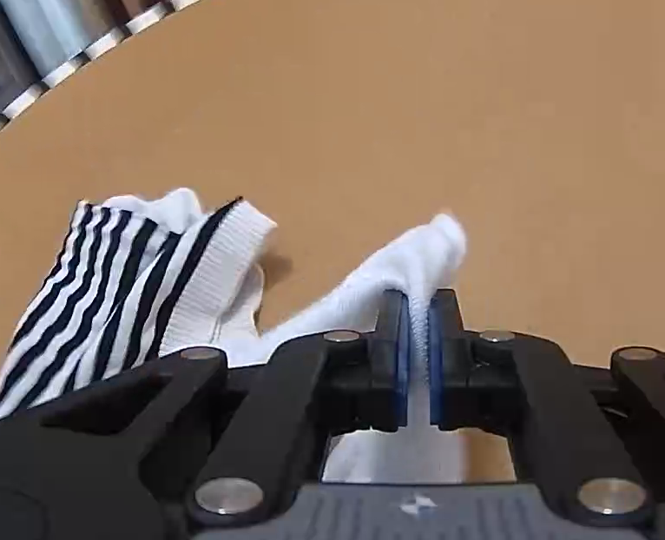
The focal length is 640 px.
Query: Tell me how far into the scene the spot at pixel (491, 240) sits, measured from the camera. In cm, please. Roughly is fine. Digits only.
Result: 26
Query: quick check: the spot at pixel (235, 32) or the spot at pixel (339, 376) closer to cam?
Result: spot at pixel (339, 376)
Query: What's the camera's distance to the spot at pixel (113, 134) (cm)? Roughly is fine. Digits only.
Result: 40
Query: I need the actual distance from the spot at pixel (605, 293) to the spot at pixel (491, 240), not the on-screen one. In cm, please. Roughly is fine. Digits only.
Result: 5
